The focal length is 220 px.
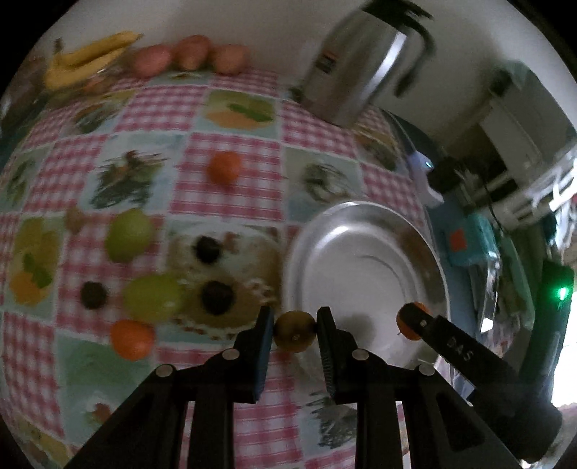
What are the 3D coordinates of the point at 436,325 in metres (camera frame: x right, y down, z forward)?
(0.089, 0.044, 0.111)

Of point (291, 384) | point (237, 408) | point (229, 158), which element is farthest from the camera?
point (229, 158)

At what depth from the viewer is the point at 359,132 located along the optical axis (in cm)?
35.2

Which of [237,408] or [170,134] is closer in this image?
[237,408]

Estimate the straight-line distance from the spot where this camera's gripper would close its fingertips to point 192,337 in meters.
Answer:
0.100

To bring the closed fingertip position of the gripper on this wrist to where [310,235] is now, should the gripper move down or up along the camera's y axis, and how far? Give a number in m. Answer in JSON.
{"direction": "up", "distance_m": 0.051}

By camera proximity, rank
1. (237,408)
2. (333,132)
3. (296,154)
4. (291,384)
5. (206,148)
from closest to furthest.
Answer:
(237,408), (291,384), (206,148), (296,154), (333,132)

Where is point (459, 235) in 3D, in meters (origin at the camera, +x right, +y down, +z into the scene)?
(0.293, -0.032, 0.305)

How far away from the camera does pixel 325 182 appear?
0.898 feet

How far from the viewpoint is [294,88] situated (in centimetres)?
34.3

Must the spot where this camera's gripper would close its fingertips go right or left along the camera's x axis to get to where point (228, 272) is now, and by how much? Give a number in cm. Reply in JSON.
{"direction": "left", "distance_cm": 5.8}

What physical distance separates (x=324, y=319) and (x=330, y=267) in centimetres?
13.0

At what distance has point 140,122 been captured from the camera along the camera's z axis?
0.209 metres

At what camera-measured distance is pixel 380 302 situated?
0.798ft

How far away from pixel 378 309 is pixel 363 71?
0.338 meters

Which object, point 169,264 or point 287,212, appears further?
point 287,212

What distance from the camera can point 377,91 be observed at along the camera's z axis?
0.901 feet

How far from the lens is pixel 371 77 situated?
0.797 feet

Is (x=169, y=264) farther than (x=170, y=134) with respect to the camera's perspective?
No

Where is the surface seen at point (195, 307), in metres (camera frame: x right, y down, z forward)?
(-0.084, 0.047, 0.176)

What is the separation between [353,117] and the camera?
0.326 m

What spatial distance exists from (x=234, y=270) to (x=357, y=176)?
0.220m

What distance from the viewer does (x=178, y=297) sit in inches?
6.01

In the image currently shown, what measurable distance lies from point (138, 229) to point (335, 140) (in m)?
0.301

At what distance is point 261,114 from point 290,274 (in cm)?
24.7

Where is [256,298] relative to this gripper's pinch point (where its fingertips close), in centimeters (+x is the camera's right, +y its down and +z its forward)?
(-3.3, 0.6, 6.7)

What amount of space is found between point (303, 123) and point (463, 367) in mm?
351
